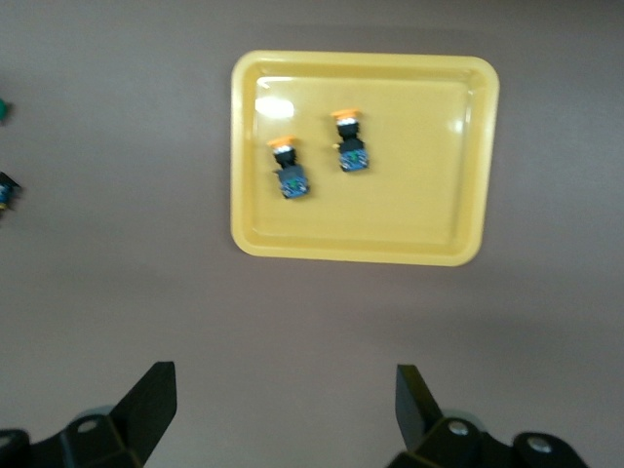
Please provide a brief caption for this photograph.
Two small figures on a yellow tray
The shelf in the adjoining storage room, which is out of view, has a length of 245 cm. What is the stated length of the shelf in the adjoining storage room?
The stated length of the shelf is 245 cm.
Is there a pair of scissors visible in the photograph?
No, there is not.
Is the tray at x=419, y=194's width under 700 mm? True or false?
true
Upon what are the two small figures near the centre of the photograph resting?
A yellow tray
